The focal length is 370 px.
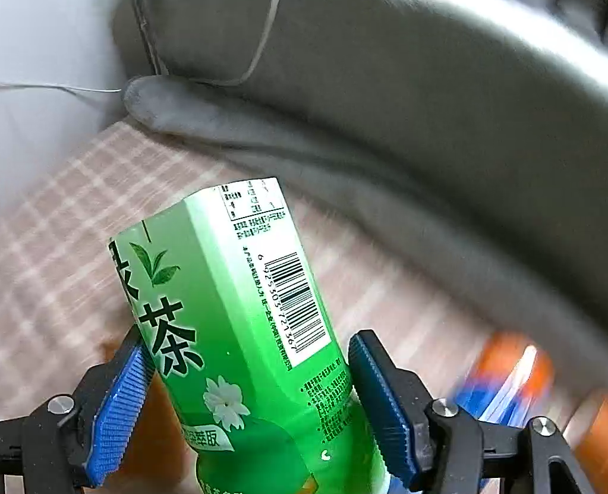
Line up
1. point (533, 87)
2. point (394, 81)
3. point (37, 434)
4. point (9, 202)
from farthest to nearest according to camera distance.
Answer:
point (9, 202) > point (394, 81) > point (533, 87) > point (37, 434)

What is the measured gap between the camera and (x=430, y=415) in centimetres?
7.8

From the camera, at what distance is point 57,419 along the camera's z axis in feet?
0.204

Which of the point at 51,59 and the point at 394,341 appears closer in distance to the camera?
the point at 394,341

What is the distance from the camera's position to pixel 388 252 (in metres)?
0.310

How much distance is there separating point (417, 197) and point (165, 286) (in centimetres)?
23.6

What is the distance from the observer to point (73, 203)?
0.331 meters

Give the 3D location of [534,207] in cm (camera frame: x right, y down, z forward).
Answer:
(16.9, -2.7, 22.7)

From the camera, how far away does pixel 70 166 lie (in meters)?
0.363

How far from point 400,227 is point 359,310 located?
0.237 ft

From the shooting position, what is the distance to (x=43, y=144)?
1.221ft

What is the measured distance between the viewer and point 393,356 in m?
0.263

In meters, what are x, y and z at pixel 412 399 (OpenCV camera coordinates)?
(0.028, 0.038, 0.085)

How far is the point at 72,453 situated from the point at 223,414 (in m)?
0.042

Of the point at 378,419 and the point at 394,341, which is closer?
the point at 378,419

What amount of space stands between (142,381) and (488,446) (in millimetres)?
97

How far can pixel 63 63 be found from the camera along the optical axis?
0.332 m

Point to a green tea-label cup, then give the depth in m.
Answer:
[248,370], 0.088 m
